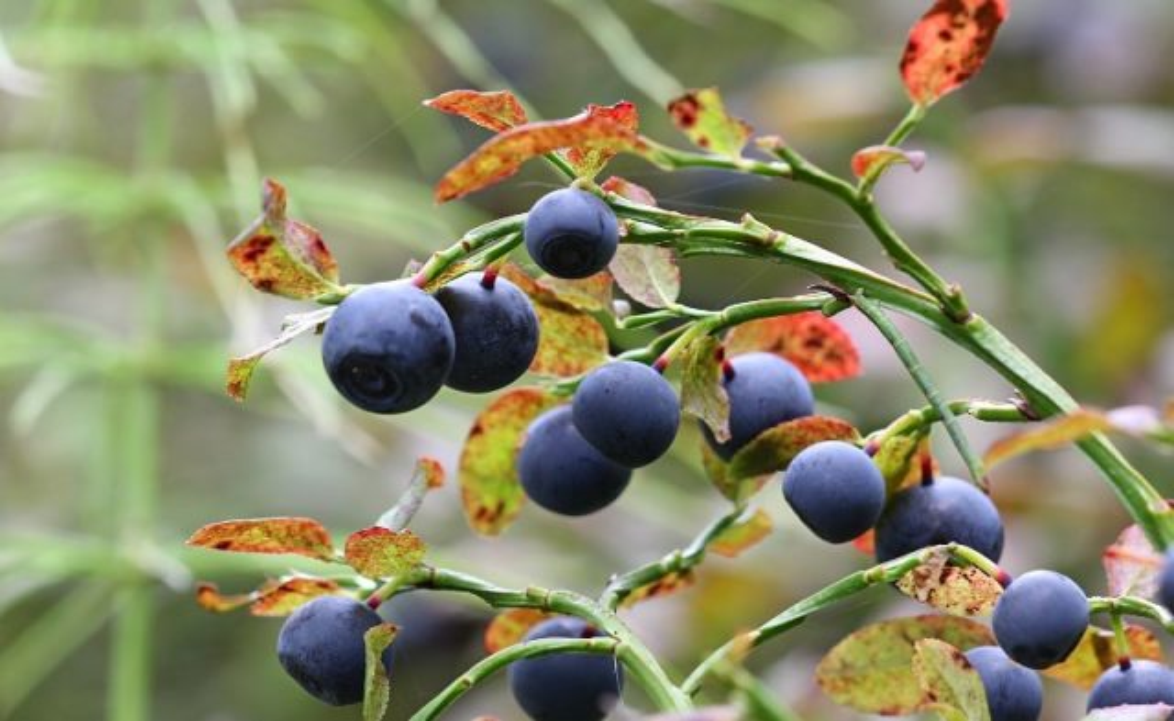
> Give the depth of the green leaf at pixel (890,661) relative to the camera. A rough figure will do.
approx. 21 cm
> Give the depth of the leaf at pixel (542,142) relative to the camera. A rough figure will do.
approx. 18 cm
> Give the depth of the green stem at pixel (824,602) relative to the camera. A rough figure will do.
approx. 19 cm
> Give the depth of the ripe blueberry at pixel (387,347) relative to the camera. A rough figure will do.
approx. 18 cm
